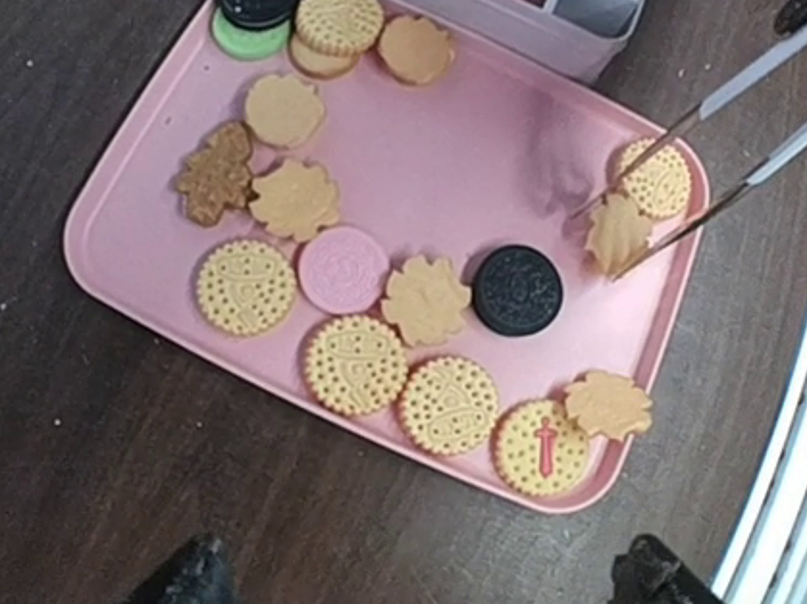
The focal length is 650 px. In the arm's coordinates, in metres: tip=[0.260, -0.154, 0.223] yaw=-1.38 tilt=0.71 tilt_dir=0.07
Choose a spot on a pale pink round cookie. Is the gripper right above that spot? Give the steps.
Pale pink round cookie: pixel (343, 264)
Spot straight below the gripper: (378, 470)
Offset right in the image ≈ -0.019 m
Offset up in the image ≈ 0.099 m
Image right, in the arm's axes = (cos(yaw), sin(yaw)) = (cos(-1.38), sin(-1.38)) = (0.190, -0.982)
Image up, in the arm's axes = (-sin(yaw), cos(yaw)) = (0.982, 0.190)
Move = offset right × image right + offset up × image up = -0.019 × (0.190, -0.982) + 0.099 × (0.982, 0.190) = (0.094, 0.037) m
Target = tip + move = (0.260, -0.154) + (0.094, 0.037) = (0.354, -0.117) m
Length of the move = √(0.094² + 0.037²) = 0.101 m
Lined up (within 0.02 m)? 0.101 ≥ 0.02, so no
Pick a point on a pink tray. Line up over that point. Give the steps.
Pink tray: pixel (467, 164)
Spot straight below the gripper: (378, 470)
Offset right in the image ≈ 0.044 m
Offset up in the image ≈ 0.158 m
Image right, in the arm's axes = (cos(yaw), sin(yaw)) = (cos(-1.38), sin(-1.38)) = (0.190, -0.982)
Image up, in the arm's axes = (-sin(yaw), cos(yaw)) = (0.982, 0.190)
Move = offset right × image right + offset up × image up = 0.044 × (0.190, -0.982) + 0.158 × (0.982, 0.190) = (0.164, -0.013) m
Target = tip + move = (0.260, -0.154) + (0.164, -0.013) = (0.424, -0.167) m
Length of the move = √(0.164² + (-0.013)²) = 0.165 m
Lined up before the move (within 0.02 m)? 0.165 ≥ 0.02, so no
